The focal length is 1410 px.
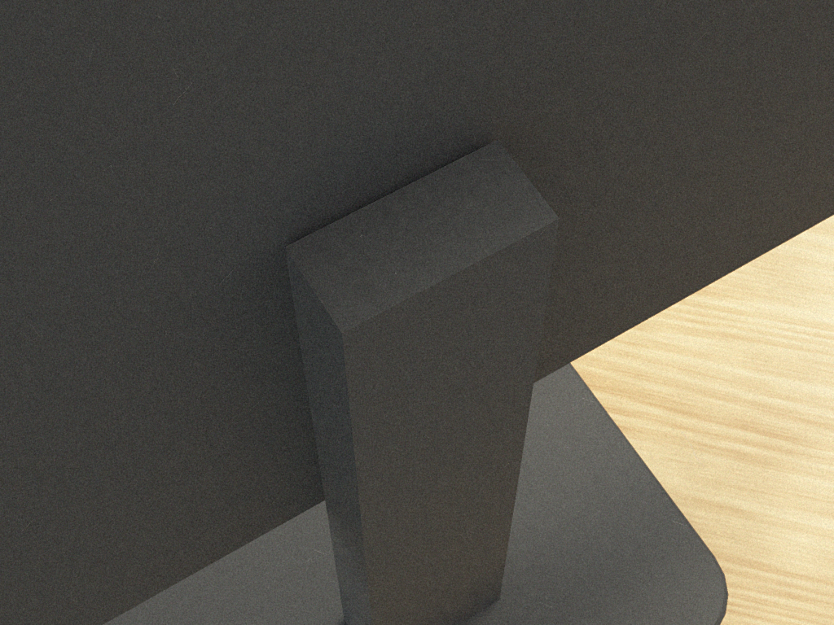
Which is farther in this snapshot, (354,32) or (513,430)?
(513,430)

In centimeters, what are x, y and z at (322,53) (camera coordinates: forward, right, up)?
(26.2, -1.8, 4.8)

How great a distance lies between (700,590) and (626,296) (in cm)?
15.9

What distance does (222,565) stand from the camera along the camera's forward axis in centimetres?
55.2

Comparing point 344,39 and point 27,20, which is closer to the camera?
point 27,20

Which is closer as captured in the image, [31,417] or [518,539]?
[31,417]

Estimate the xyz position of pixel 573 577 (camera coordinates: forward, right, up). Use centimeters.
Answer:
(54.9, 6.1, -10.3)

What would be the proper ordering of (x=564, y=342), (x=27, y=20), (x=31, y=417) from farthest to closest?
1. (x=564, y=342)
2. (x=31, y=417)
3. (x=27, y=20)

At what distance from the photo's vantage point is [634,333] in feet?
2.011

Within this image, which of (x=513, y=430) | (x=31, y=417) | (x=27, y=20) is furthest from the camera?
(x=513, y=430)

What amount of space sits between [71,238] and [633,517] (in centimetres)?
34.6

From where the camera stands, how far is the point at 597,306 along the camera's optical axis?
436 millimetres

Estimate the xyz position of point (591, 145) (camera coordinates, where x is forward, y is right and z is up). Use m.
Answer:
(0.350, 0.043, 0.042)

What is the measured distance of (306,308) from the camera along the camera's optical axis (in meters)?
0.316

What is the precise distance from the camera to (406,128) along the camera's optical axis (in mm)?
298

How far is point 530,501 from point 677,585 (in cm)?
6.6

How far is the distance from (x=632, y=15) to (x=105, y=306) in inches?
5.16

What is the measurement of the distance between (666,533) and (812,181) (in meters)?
0.169

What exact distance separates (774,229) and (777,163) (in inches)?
1.92

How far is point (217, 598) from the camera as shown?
545 millimetres

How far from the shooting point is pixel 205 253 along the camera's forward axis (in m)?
0.293

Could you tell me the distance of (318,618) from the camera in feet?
1.775

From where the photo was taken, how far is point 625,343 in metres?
0.611
